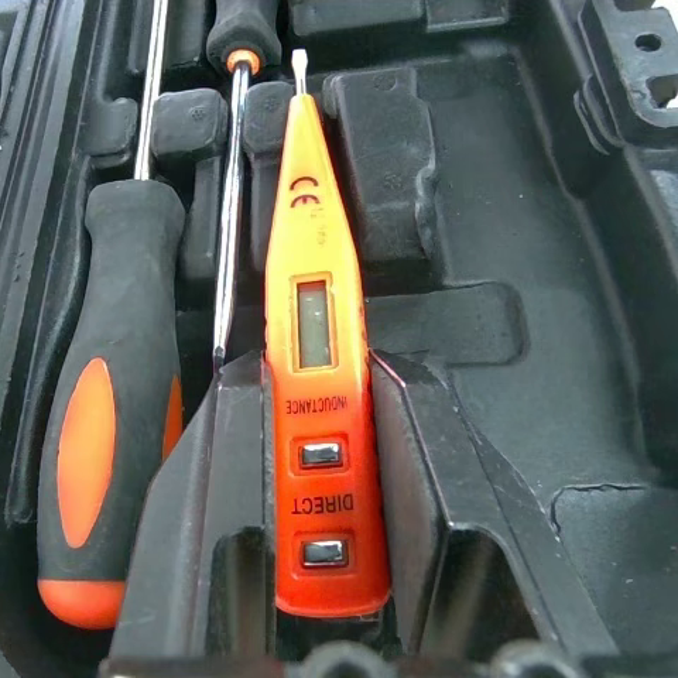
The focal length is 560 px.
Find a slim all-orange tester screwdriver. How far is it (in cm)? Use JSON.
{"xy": [332, 543], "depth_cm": 8.0}
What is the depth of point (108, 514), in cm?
9.7
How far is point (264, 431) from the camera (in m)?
0.073
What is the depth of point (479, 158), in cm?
13.7
